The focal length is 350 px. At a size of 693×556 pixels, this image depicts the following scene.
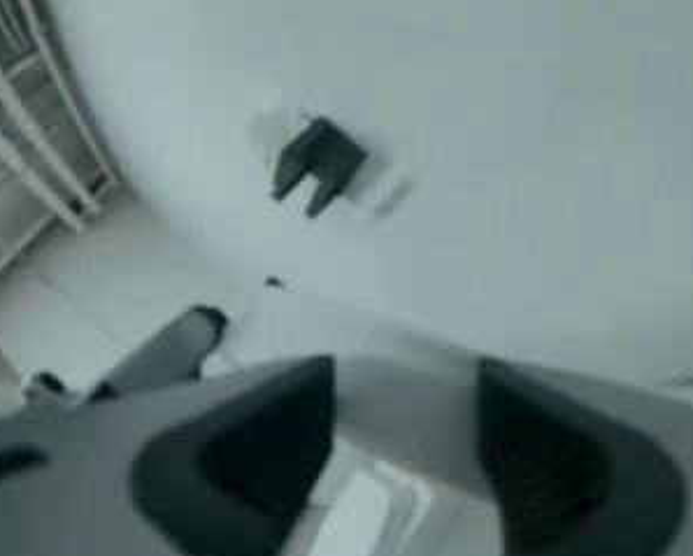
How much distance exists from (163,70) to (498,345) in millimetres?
1032

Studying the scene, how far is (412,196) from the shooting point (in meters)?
0.527

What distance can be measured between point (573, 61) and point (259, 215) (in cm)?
94.0

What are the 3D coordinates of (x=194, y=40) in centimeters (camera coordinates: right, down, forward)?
(-30.1, -41.8, 53.3)

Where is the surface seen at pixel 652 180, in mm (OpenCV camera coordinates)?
(307, -82, 263)

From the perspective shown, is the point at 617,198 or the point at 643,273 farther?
the point at 643,273

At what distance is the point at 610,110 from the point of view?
237 millimetres

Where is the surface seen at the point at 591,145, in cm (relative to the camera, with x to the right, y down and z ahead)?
(24.5, -12.2, 27.7)

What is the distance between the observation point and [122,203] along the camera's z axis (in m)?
2.547

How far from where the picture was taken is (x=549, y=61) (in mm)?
236

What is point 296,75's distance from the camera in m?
0.455

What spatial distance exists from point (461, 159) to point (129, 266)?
2739 millimetres

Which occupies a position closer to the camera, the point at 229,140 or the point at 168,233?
the point at 229,140

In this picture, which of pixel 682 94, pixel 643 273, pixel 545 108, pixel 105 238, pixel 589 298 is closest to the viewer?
pixel 682 94

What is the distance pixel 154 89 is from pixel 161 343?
945 mm

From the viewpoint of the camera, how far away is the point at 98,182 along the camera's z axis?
7.814 ft

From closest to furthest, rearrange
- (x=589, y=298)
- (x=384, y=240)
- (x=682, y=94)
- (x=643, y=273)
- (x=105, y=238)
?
(x=682, y=94)
(x=643, y=273)
(x=589, y=298)
(x=384, y=240)
(x=105, y=238)

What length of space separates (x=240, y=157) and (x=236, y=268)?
4.367 feet

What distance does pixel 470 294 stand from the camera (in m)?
0.671

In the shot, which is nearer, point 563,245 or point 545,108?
point 545,108

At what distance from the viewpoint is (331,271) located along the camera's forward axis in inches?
41.17

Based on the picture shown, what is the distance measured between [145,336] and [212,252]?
901 millimetres

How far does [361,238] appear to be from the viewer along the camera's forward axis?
0.756 meters
